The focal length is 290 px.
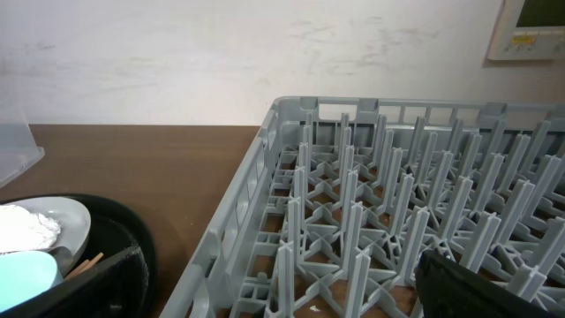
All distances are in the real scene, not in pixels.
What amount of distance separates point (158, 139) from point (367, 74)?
44.4cm

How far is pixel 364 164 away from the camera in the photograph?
18.58 inches

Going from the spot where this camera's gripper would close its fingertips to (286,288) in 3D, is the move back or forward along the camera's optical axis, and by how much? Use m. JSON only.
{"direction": "forward", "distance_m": 0.128}

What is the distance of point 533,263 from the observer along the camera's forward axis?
0.245m

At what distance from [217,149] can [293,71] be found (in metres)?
0.217

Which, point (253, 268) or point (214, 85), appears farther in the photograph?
point (214, 85)

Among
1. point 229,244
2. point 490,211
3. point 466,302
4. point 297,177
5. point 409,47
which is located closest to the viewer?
point 466,302

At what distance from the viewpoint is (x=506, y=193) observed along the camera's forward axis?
392 mm

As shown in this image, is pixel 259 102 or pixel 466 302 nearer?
pixel 466 302

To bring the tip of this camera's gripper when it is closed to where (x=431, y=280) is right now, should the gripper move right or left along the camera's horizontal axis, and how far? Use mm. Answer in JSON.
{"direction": "right", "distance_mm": 46}

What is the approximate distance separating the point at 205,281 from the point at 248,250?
3.95 inches

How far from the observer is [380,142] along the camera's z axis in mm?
463

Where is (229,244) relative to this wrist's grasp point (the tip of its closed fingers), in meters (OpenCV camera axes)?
(-0.043, 0.038, 0.148)

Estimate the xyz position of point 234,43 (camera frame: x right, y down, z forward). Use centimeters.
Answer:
(-8.9, -22.4, 56.0)

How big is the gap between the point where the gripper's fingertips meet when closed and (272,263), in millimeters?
223

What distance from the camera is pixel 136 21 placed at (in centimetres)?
55.2

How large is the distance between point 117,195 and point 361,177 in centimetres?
36.4

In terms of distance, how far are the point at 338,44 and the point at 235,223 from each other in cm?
43.2

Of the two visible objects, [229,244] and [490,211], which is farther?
[490,211]

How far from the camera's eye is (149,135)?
0.607 meters

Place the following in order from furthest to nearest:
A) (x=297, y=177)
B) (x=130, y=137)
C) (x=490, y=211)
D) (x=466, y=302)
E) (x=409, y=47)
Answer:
(x=130, y=137) → (x=409, y=47) → (x=490, y=211) → (x=297, y=177) → (x=466, y=302)

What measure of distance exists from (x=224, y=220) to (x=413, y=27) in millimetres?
509

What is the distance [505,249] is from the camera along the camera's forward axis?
0.300 m

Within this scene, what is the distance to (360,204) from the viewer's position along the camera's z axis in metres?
0.242

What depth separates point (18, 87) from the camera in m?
0.634

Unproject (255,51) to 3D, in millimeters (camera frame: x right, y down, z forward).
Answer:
(-48, -210, 564)

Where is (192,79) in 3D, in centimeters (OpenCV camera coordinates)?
(-18.2, -16.5, 59.8)
